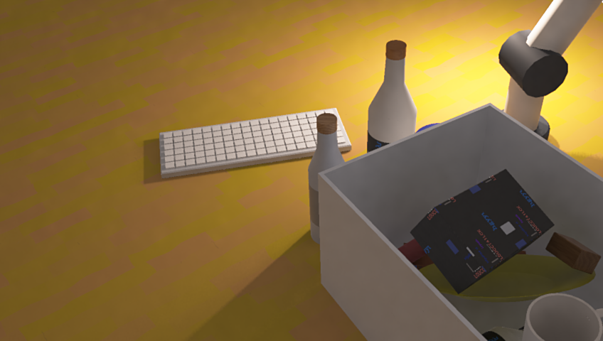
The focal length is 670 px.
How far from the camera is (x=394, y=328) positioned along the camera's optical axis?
0.84 meters

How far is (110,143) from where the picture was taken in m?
1.32

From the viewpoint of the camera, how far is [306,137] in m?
1.28

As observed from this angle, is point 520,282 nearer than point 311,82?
Yes

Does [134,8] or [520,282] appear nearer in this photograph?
[520,282]

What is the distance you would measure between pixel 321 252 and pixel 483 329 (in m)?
0.25

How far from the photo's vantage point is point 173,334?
961 mm

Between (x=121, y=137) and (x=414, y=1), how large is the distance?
86.0 centimetres

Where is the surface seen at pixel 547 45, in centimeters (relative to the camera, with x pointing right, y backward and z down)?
(41.5, -112.9, -21.1)

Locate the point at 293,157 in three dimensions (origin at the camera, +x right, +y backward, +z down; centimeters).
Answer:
(-1.5, -125.5, -2.5)

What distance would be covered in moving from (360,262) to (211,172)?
46.0cm

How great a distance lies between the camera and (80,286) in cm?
103.7

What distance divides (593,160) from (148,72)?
3.129ft

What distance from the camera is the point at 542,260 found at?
0.95m

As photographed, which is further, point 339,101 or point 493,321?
point 339,101

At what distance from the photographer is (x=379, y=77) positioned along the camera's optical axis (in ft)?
4.82

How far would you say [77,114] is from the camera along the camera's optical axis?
1404 mm
